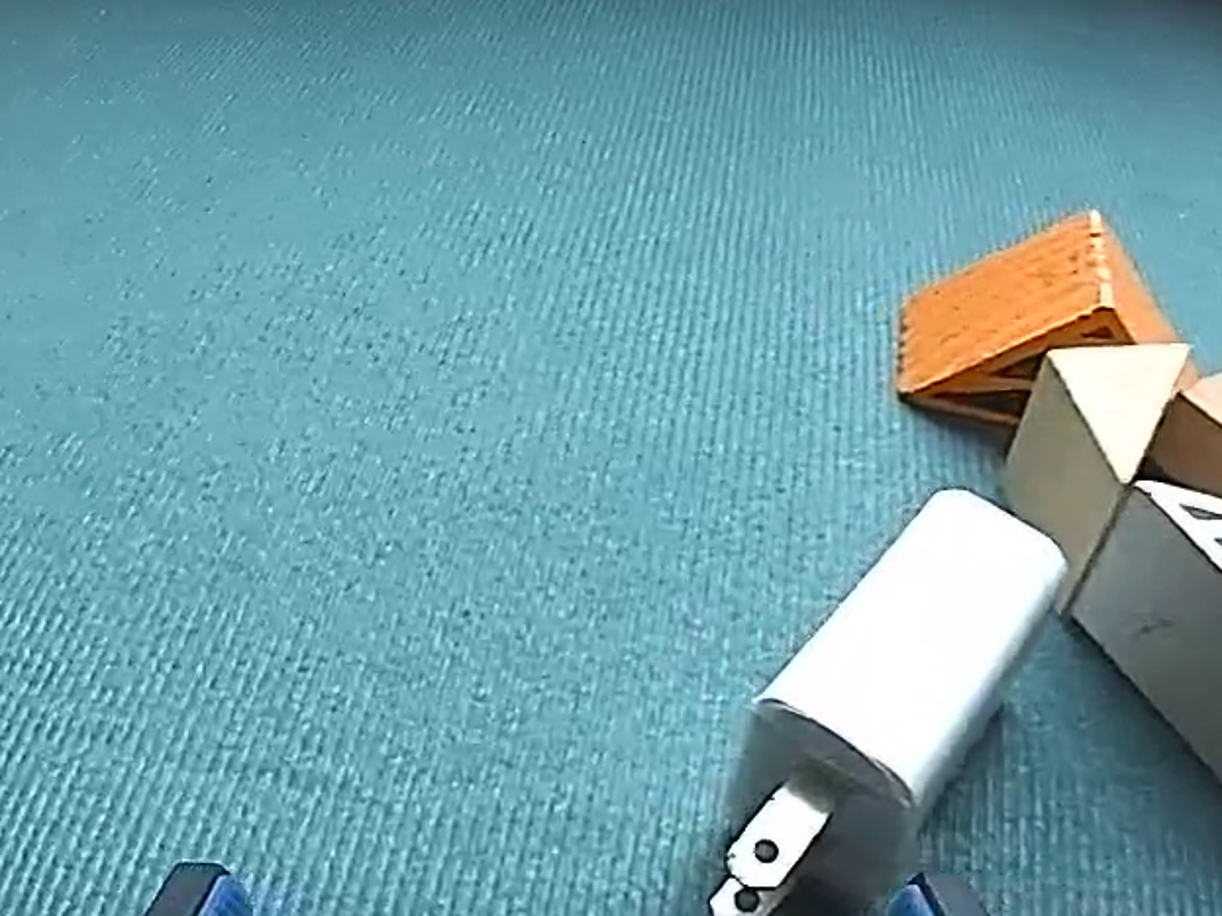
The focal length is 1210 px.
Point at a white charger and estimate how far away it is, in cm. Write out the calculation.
Pixel: (869, 724)
Opposite edges: (779, 675), (956, 768)
Span in the image = sqrt((956 - 779)**2 + (768 - 675)**2) = 200 px
True span ~ 2.2 cm
Distance = focal length * true span / span in the image = 1210 * 2.2 / 200 = 13.3 cm
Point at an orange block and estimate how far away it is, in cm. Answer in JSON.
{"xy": [977, 334], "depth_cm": 19.0}
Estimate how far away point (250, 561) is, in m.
0.173
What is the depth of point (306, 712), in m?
0.156
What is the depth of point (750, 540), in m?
0.177
